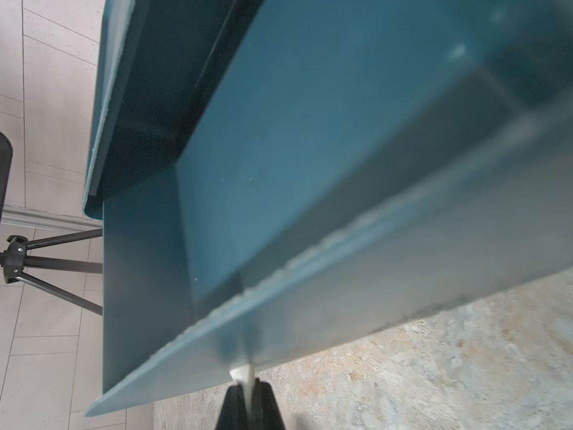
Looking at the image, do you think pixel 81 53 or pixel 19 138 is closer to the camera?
pixel 81 53

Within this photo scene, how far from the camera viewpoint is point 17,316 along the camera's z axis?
597 millimetres

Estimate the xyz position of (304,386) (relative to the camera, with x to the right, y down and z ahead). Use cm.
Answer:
(1.7, 17.1, 30.2)

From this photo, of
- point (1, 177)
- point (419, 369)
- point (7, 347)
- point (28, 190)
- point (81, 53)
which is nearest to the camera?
point (419, 369)

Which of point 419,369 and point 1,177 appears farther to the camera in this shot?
point 1,177

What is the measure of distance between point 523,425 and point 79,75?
655mm

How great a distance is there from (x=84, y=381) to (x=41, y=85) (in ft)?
2.02

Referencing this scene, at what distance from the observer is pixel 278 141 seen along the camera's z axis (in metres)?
0.12

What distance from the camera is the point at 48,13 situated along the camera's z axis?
37.6 centimetres

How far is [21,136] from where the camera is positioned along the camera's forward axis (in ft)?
1.70

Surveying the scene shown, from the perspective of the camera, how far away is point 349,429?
0.26 m

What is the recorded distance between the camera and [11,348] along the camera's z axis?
564 millimetres

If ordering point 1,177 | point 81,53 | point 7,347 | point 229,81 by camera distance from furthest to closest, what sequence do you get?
point 7,347 > point 81,53 > point 1,177 > point 229,81

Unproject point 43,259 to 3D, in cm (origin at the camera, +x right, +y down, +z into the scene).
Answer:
(-42.5, 7.2, 44.1)

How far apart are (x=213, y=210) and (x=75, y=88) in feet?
1.63

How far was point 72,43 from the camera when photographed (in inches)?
16.30

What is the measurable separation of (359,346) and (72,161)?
2.238 ft

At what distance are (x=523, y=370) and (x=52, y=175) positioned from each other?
0.84 metres

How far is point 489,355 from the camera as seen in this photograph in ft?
0.65

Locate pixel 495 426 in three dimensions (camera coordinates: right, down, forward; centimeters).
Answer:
(12.6, 12.1, 18.8)

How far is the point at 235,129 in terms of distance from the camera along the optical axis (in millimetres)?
152

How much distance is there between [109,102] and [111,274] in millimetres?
88

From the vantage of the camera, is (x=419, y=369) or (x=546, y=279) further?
(x=419, y=369)
